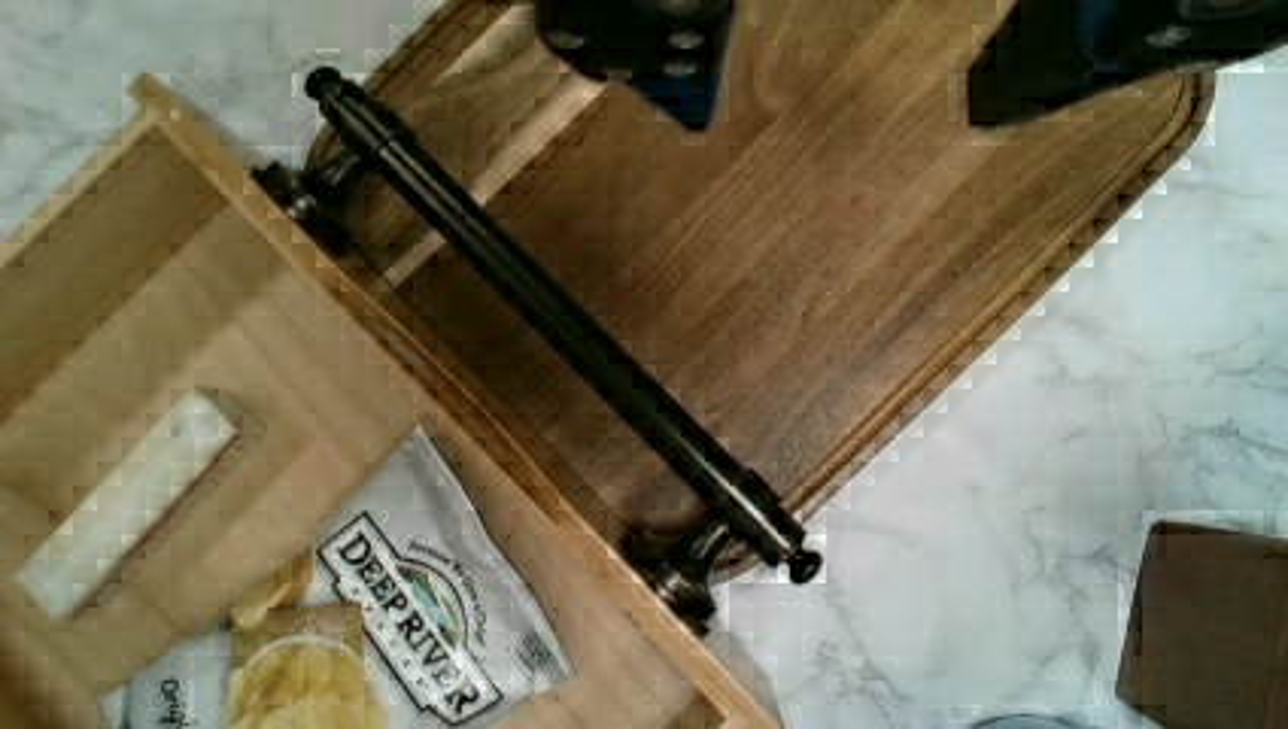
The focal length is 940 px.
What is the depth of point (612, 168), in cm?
46.8
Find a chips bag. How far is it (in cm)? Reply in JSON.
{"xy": [411, 624], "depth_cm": 40.3}
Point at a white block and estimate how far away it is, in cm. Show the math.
Location: (129, 502)
Endpoints: (36, 602), (221, 405)
Size in pixels = √((221 − 36)² + (602 − 405)²) = 270 px
Real size ≈ 11.6 cm
Depth = focal length × real size / size in pixels = 940 × 11.6 / 270 = 40.4 cm
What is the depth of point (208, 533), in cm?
44.7
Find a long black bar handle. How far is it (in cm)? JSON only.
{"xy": [563, 326], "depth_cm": 39.0}
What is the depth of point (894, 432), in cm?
44.8
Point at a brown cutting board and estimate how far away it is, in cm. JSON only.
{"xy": [849, 274], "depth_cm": 45.6}
